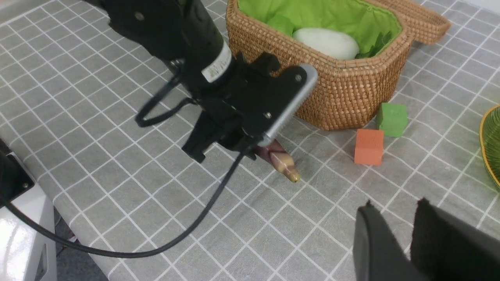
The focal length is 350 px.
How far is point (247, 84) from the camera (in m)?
0.35
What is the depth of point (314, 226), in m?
0.45
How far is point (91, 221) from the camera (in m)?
0.47
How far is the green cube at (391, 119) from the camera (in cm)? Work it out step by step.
True span: about 5.0 cm
Edges: (389, 137), (393, 103)
Span in the image = sqrt((393 - 389)^2 + (137 - 103)^2) = 34 px
Distance = focal length * true span / span in the image = 350 * 5.0 / 34 = 51.5 cm
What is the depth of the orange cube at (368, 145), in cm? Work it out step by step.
True span: about 4.9 cm
Edges: (367, 164), (370, 129)
Span in the image = sqrt((370 - 367)^2 + (164 - 129)^2) = 35 px
Distance = focal length * true span / span in the image = 350 * 4.9 / 35 = 49.0 cm
